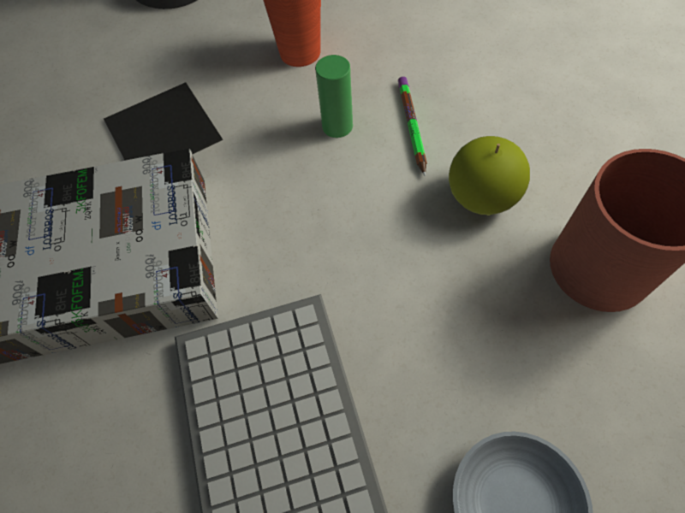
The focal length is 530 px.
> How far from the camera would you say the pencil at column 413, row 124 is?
55.0 centimetres.
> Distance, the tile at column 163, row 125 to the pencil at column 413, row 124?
27.1 centimetres.
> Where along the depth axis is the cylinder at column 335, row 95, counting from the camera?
50.5 centimetres.
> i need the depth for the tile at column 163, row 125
57.5 centimetres.
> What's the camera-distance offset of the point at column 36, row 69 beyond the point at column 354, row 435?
23.1 centimetres.
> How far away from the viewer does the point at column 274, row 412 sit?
40.9 centimetres.
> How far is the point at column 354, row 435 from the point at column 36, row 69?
57.0 centimetres.
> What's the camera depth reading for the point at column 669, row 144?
53.3 centimetres.
